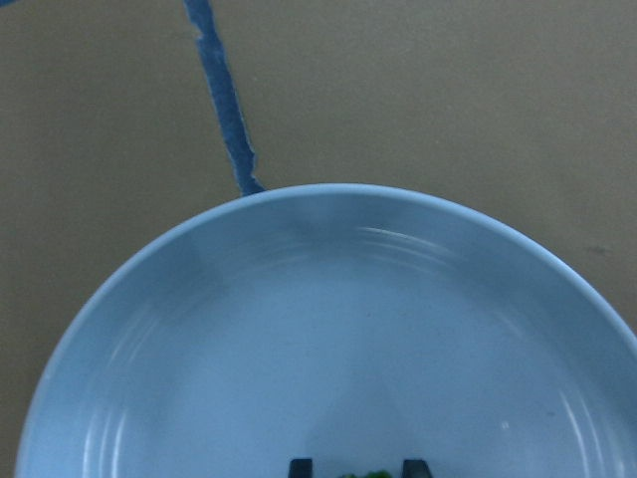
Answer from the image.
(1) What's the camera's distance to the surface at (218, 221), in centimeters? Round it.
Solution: 14 cm
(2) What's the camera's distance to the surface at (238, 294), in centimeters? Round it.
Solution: 16 cm
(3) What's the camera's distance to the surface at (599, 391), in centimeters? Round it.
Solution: 14 cm
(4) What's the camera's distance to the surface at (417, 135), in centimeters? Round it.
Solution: 16 cm
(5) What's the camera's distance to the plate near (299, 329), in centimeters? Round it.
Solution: 15 cm
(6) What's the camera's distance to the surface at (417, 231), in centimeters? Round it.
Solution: 14 cm
